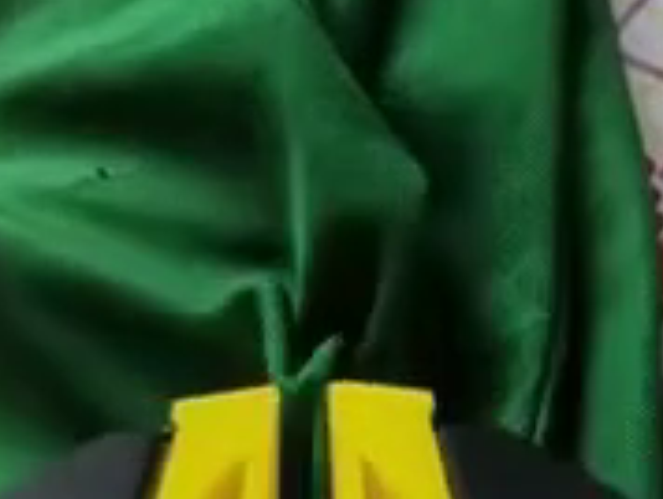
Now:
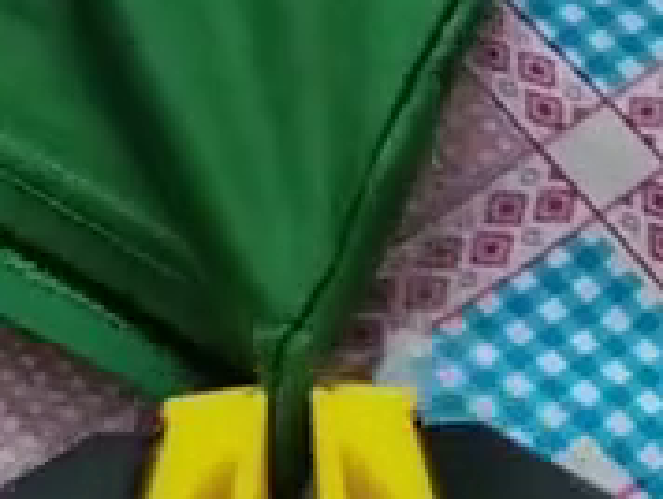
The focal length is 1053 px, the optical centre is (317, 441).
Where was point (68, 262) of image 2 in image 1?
out of view
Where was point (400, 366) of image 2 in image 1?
out of view
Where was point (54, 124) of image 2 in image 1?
out of view
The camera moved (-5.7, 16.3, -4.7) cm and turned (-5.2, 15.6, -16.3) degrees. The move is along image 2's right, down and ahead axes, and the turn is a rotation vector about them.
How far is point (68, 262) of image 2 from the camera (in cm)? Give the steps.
Match in image 1: out of view, so can't triangulate
Depth by eye ≈ 19.0 cm
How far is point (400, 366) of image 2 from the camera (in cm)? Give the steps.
Match in image 1: out of view, so can't triangulate
Depth by eye ≈ 19.4 cm
